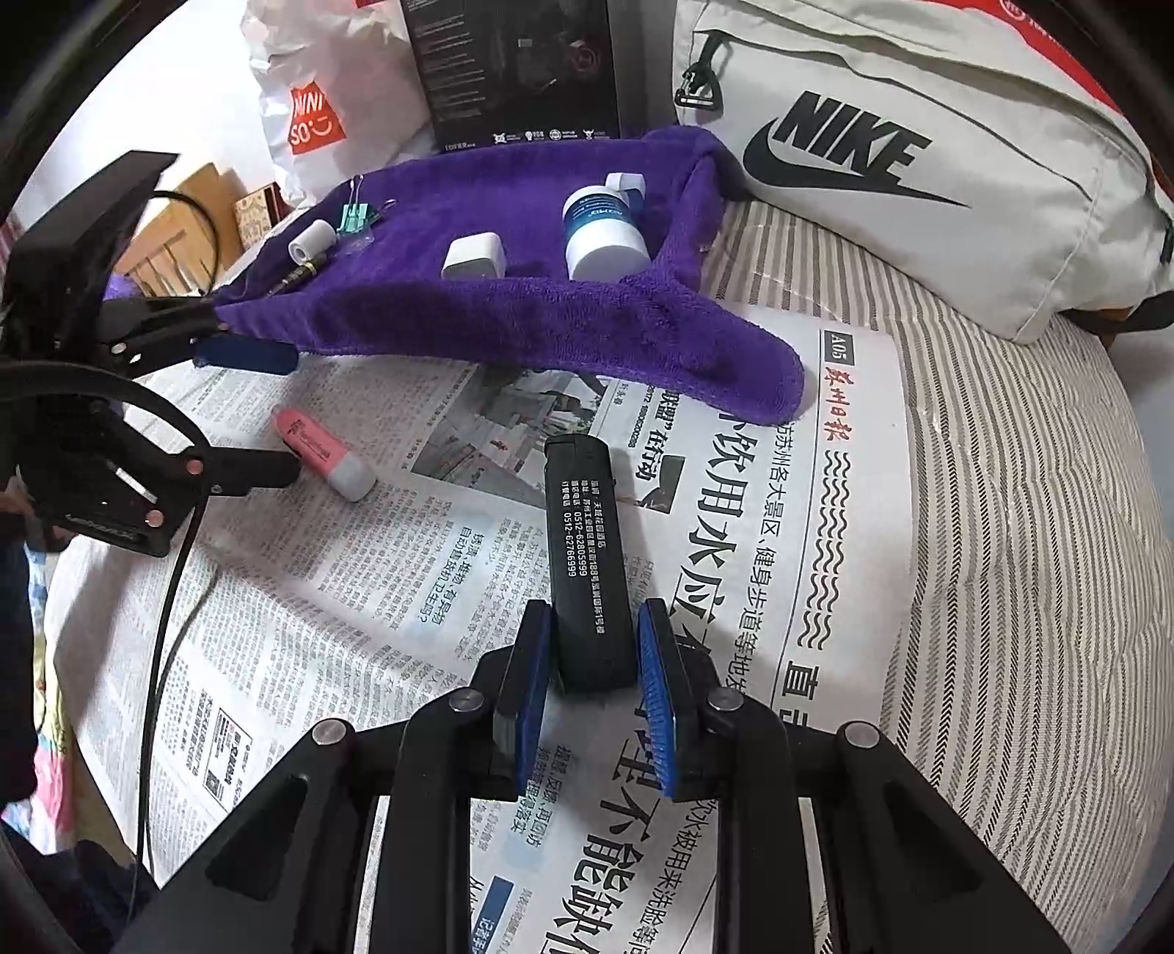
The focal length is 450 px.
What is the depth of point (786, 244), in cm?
22.2
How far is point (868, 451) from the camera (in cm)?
14.2
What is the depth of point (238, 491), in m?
0.138
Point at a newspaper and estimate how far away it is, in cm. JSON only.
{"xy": [331, 602], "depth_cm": 13.3}
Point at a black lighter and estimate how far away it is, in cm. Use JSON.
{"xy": [585, 558], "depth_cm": 12.5}
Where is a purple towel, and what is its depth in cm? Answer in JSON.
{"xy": [514, 316], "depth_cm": 16.1}
